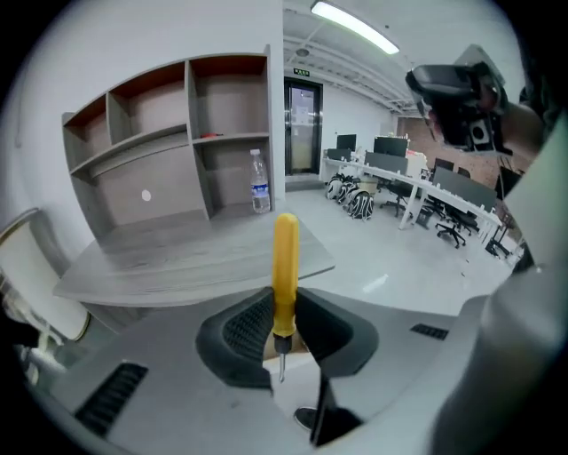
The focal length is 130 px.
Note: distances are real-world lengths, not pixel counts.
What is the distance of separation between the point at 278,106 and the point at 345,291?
142.6cm

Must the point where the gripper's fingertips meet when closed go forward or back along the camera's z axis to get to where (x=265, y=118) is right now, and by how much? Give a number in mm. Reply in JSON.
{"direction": "forward", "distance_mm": 284}

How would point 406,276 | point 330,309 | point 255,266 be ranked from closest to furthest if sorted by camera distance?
point 330,309 → point 255,266 → point 406,276

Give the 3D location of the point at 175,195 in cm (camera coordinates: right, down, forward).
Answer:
(-46.6, -12.7, 46.4)

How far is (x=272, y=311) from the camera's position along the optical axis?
9.7 cm

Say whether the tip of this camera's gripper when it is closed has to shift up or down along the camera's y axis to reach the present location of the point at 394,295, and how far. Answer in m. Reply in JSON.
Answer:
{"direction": "down", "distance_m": 0.635}

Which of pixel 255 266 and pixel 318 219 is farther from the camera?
pixel 318 219

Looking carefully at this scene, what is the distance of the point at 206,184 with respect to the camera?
44.1 centimetres

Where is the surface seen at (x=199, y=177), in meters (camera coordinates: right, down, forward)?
(-0.277, -0.157, 0.372)

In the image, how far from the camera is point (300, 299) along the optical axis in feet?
0.304

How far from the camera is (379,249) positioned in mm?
1553

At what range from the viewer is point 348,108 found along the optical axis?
2.769 meters

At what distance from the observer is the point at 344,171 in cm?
329.9

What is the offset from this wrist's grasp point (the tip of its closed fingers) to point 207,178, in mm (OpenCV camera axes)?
(-314, -240, 352)

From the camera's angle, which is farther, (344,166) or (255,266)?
(344,166)

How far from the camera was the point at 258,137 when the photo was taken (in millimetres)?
404

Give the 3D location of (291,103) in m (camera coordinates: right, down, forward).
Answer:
(0.148, -2.905, 2.502)

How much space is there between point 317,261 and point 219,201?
0.474m

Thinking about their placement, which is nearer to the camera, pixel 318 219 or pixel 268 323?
pixel 268 323

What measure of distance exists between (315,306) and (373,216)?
9.111ft

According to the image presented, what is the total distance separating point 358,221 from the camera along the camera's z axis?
83.37 inches

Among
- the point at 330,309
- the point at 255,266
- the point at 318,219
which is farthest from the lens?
the point at 318,219

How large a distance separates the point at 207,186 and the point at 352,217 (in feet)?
7.577

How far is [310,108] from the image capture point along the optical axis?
2661mm

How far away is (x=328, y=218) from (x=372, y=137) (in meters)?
3.664

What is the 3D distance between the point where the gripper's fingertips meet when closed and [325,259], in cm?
22.4

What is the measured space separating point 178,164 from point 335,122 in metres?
3.962
